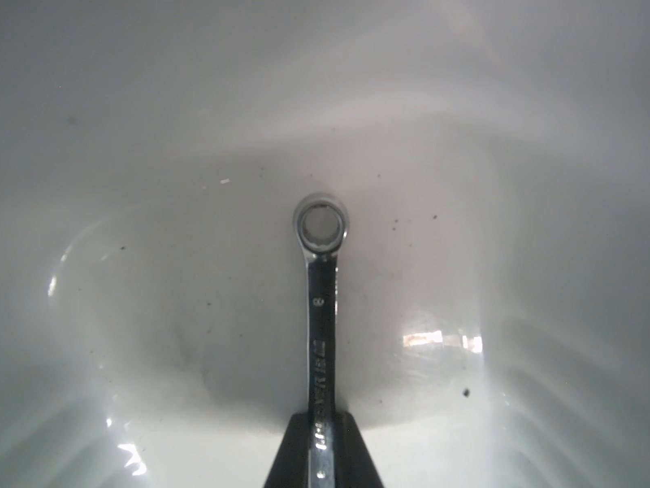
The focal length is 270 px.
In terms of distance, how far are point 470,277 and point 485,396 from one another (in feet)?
0.142

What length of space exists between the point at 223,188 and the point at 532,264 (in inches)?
3.29

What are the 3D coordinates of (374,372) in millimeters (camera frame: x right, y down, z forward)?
(16, 40, 89)

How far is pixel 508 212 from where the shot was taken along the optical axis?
69mm

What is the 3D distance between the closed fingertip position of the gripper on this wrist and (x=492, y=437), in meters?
0.061

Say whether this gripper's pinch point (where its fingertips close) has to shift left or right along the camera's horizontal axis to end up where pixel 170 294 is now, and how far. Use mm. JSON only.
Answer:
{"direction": "left", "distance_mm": 46}

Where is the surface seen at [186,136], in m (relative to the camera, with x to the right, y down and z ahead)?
(-0.034, -0.025, 0.068)

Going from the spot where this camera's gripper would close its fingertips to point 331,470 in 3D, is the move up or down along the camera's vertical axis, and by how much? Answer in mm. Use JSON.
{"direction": "down", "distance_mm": 20}

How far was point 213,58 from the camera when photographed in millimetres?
63

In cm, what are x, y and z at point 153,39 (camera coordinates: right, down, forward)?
(-3.9, -4.3, 6.3)

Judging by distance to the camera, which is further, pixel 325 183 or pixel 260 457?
pixel 260 457

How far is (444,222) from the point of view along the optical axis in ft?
0.234

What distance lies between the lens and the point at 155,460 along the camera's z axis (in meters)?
0.101

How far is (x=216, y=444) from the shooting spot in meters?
0.099

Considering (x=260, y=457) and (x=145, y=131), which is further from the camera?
(x=260, y=457)

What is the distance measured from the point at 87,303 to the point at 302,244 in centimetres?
6.7

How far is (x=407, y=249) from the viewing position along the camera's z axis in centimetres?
7.5

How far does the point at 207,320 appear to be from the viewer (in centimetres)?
8.5

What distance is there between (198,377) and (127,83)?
83 mm

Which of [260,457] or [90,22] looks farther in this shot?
[260,457]

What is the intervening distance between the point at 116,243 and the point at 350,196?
0.066 metres

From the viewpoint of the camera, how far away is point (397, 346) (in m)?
0.086

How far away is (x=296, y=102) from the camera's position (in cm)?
6.5

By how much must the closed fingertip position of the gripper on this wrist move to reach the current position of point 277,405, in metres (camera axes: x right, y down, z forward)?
(-0.016, -0.001, 0.001)

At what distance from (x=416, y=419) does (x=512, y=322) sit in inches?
1.76
